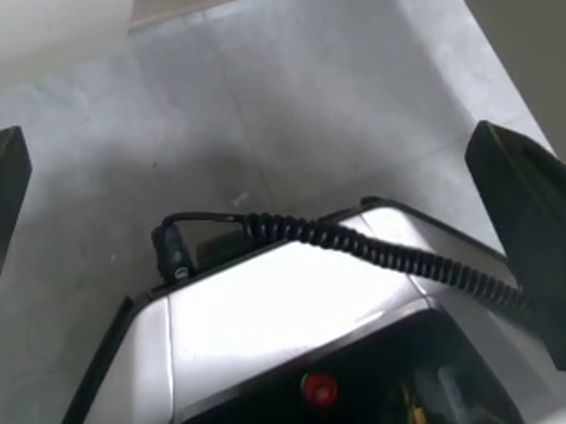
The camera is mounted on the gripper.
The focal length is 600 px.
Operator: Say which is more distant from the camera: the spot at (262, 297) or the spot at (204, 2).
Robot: The spot at (204, 2).
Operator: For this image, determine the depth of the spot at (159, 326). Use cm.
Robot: 44.9 centimetres.
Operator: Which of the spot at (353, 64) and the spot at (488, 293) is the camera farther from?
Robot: The spot at (353, 64).
